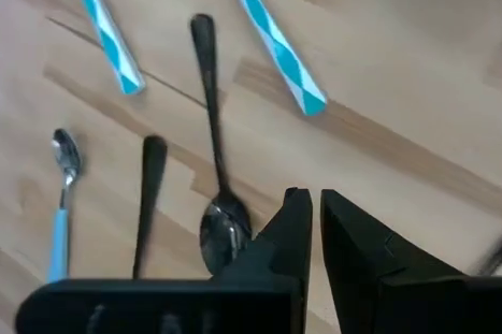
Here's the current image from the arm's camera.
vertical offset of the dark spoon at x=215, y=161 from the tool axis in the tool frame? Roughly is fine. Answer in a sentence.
For the arm to point straight at the dark spoon at x=215, y=161, its up/down shift in the gripper frame is 35mm down.
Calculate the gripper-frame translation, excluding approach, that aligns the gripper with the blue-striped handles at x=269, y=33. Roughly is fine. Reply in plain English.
Needs 22mm to the left and 47mm up to point at the blue-striped handles at x=269, y=33.
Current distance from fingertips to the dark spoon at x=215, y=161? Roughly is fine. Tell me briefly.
Around 140mm, I'd say.
